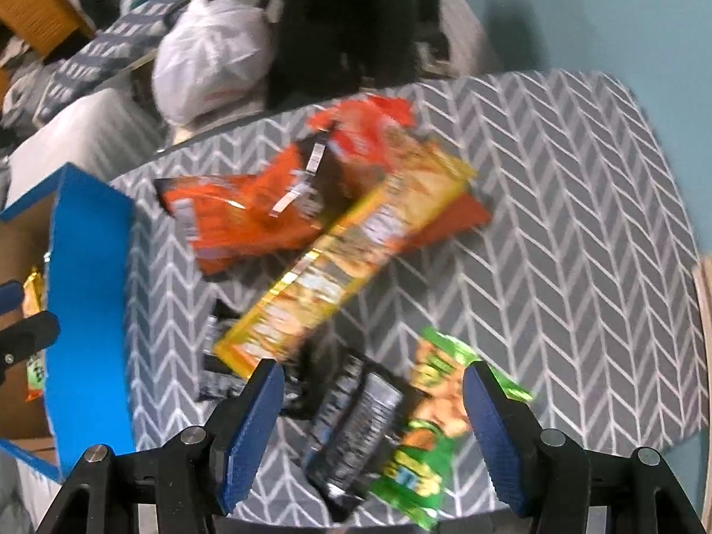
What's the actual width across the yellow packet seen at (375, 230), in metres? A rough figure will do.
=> 0.04 metres
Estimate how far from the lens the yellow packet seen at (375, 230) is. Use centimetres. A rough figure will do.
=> 23 centimetres
